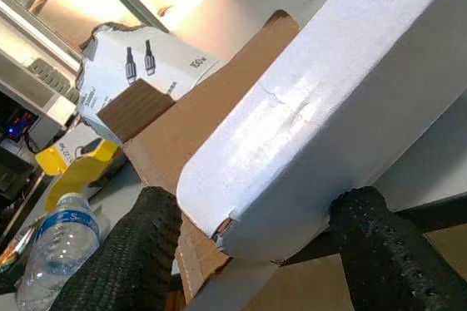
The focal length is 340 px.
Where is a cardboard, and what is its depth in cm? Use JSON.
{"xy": [387, 54], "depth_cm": 7.9}
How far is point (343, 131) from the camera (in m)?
0.09
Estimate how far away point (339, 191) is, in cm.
9.9
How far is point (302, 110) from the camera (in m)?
0.09
